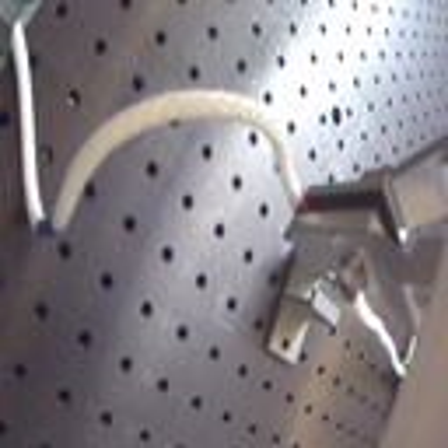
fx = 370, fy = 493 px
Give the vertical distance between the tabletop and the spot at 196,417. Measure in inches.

Roughly 0.0 inches.

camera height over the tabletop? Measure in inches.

Roughly 7.0 inches.

